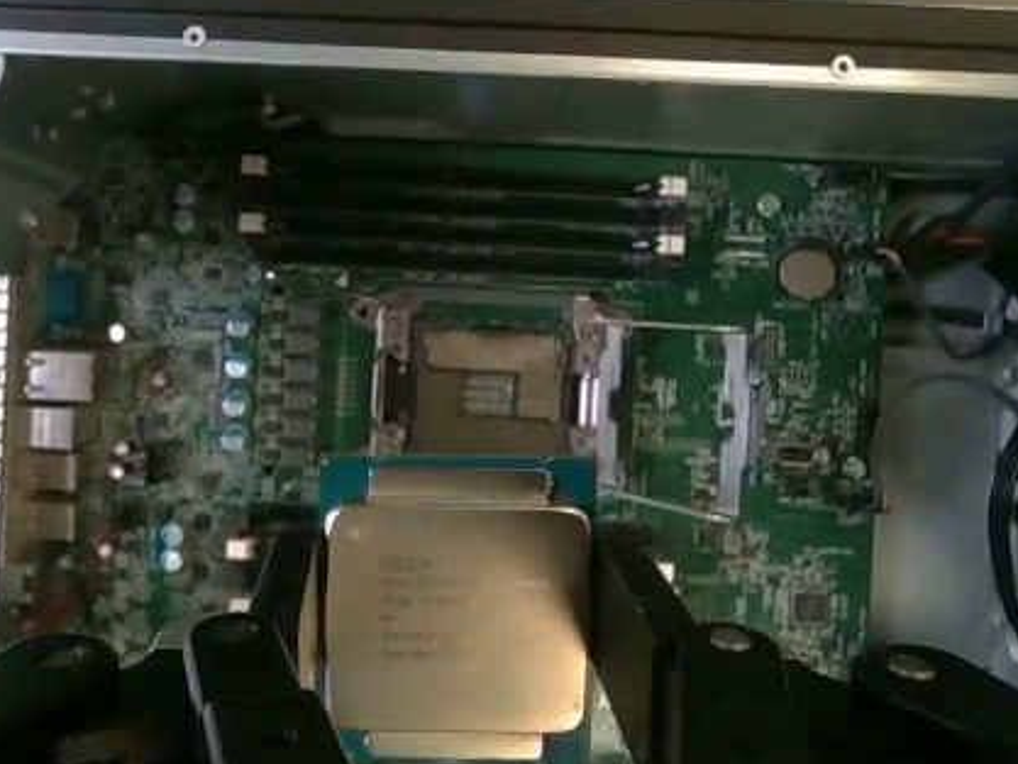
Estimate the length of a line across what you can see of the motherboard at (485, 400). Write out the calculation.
True span ≈ 30.6 cm
Opposite edges: (19, 389), (874, 410)
Span in the image = √((874 − 19)² + (410 − 389)²) = 855 px
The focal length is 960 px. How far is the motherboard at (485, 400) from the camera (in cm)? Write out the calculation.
Depth = focal length × true span ÷ span in the image = 960 × 30.6 ÷ 855 = 34.4 cm
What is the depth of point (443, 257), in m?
0.353
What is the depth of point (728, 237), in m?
0.353
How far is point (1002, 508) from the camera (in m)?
0.302
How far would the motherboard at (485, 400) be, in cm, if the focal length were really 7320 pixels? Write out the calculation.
Depth = focal length × true span ÷ span in the image = 7320 × 30.6 ÷ 855 = 262.0 cm
